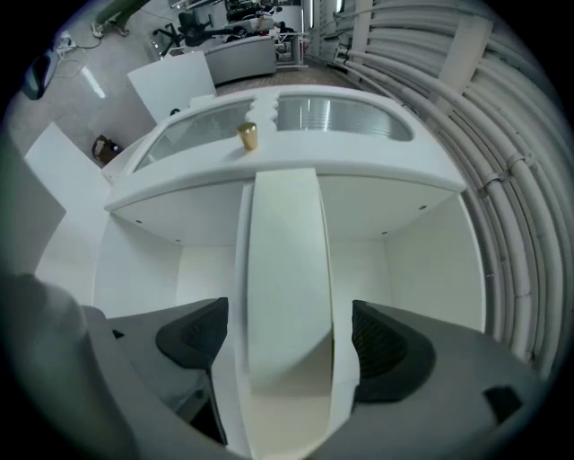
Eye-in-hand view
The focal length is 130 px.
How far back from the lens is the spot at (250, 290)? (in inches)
4.0 inches.
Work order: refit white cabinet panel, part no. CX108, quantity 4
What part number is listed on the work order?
CX108
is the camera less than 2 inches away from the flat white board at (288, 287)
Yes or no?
No.
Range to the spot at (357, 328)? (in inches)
2.7 inches.
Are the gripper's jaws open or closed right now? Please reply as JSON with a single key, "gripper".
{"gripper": "open"}
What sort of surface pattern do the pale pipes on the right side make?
Long parallel curving lines
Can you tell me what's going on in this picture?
A wide-angle view past a gripper's two dark-tipped jaws shows a white piece of furniture with open compartments and a small gold-coloured knob on top, with pale pipes along the right and a cluttered room behind.
